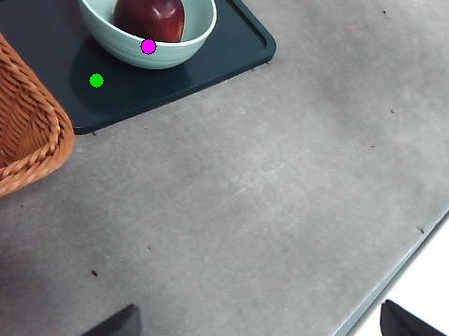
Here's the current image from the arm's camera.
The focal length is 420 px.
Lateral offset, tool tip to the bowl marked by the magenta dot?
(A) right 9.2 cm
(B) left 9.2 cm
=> B
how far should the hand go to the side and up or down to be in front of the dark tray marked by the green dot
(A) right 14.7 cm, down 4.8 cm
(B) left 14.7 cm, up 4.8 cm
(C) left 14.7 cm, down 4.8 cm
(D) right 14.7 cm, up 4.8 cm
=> B
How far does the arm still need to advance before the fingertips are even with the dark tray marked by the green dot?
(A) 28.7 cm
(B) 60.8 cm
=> A
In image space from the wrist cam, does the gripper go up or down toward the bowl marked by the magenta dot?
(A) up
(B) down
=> A
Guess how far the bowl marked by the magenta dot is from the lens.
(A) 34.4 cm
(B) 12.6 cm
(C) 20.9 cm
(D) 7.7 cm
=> A
